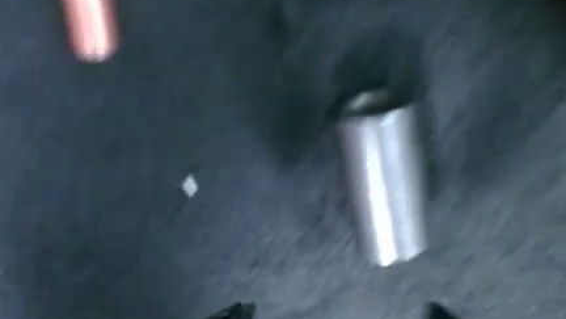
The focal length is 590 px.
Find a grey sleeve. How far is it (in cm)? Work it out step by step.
Position in the image: (381, 180)
Edges: (371, 90), (402, 261)
Size in pixels = sqrt((402 - 371)^2 + (261 - 90)^2) = 174 px
Real size ≈ 3.8 cm
Distance from the camera = focal length * real size / size in pixels = 590 * 3.8 / 174 = 12.9 cm
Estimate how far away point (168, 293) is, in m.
0.165
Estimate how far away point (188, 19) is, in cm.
12.4
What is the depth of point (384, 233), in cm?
13.0
